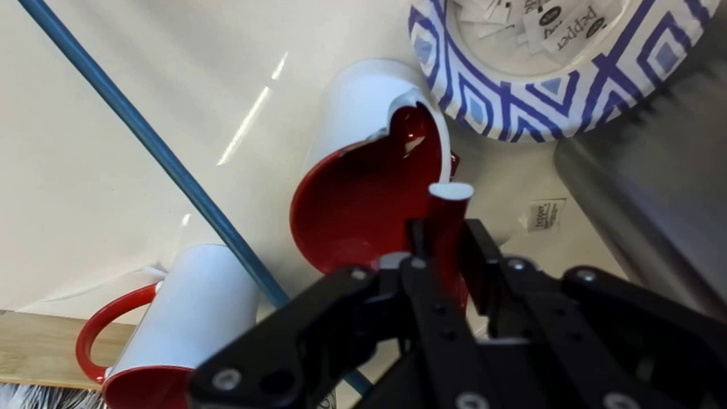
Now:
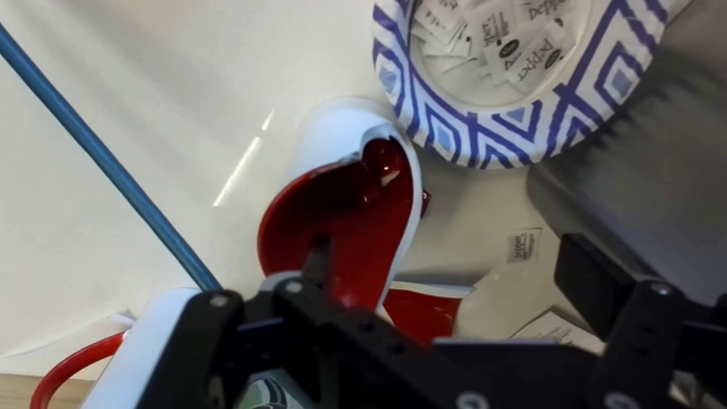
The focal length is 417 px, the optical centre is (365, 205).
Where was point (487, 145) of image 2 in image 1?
[520, 118]
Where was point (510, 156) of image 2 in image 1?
[542, 130]
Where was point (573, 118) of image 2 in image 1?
[612, 92]
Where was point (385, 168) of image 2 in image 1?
[410, 135]
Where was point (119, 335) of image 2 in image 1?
[152, 286]
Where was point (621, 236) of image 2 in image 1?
[648, 215]
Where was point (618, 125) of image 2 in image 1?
[658, 102]
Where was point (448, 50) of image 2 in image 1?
[486, 16]
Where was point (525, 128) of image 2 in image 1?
[559, 101]
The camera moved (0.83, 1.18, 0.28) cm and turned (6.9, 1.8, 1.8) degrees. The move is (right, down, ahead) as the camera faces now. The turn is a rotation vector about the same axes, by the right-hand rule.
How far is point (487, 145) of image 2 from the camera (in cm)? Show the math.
Match in image 1: (520, 118)
Lens distortion: small
Corrected for the turn = (520, 118) rotated by (-6.9, -1.8, -1.8) degrees = (501, 166)
Parallax in y = 166 − 145 = 21 px
Pixels from centre = 166 − 205 = -39 px
Depth = (focal length × move down − pixels from centre × move ahead) / parallax = (417 × 1.18 − (-39) × 0.28) / 21 = (492.06 − (-10.92)) / 21 = 502.98 / 21 = 24.0 cm
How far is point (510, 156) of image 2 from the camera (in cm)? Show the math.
Match in image 1: (542, 130)
Lens distortion: small
Corrected for the turn = (542, 130) rotated by (-6.9, -1.8, -1.8) degrees = (523, 176)
Parallax in y = 176 − 156 = 20 px
Pixels from centre = 176 − 205 = -29 px
Depth = (focal length × move down − pixels from centre × move ahead) / parallax = (417 × 1.18 − (-29) × 0.28) / 20 = (492.06 − (-8.12)) / 20 = 500.18 / 20 = 25.0 cm
